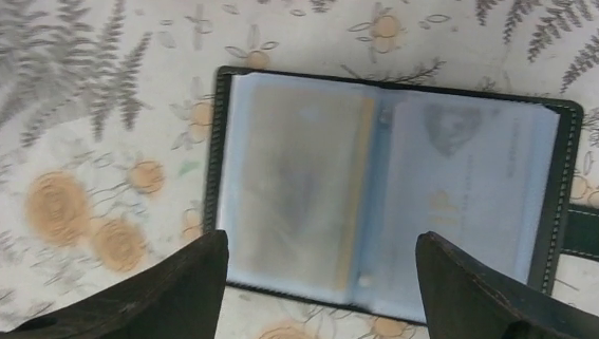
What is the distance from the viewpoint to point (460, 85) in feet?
0.636

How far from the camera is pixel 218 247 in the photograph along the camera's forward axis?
136 mm

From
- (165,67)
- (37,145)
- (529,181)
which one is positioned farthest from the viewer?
(37,145)

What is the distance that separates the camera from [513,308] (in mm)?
80

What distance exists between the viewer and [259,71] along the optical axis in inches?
8.33

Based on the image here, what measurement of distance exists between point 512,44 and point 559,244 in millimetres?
85

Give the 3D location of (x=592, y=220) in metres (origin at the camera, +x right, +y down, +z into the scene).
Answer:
(0.119, 0.021, 0.178)

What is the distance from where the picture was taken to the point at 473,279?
97 mm

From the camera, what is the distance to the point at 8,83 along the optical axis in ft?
0.831

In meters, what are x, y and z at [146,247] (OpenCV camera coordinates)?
(-0.078, 0.040, 0.235)

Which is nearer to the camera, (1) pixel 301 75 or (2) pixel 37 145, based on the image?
(1) pixel 301 75

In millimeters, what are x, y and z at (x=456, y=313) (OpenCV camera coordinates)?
(36, 33, 101)

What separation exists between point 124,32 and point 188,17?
3.6 cm

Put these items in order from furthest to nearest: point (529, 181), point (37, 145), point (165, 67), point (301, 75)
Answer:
point (37, 145) → point (165, 67) → point (301, 75) → point (529, 181)

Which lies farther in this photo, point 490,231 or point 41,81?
point 41,81

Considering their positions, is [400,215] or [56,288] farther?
[56,288]

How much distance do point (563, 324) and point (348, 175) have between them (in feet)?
0.425

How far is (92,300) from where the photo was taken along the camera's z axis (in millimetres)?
90

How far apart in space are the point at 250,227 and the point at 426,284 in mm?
99

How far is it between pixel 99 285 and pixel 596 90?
0.253 metres

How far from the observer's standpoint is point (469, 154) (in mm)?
184

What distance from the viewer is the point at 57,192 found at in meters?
0.248

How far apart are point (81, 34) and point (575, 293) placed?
0.865 ft
